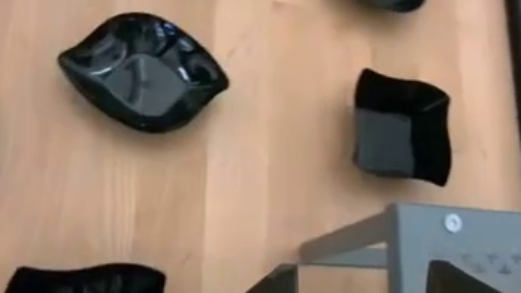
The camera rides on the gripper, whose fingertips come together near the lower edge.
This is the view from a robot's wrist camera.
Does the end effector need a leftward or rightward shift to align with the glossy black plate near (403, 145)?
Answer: Right
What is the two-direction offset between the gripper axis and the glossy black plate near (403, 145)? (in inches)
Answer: Right: 2.5 inches; down: 1.7 inches
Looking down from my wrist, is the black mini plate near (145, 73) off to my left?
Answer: Yes
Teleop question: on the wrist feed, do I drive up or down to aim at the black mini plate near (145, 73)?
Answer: Up
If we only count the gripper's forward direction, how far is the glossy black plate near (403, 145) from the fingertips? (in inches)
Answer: 11.4 inches
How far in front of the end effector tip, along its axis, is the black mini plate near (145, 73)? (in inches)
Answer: 9.6 inches
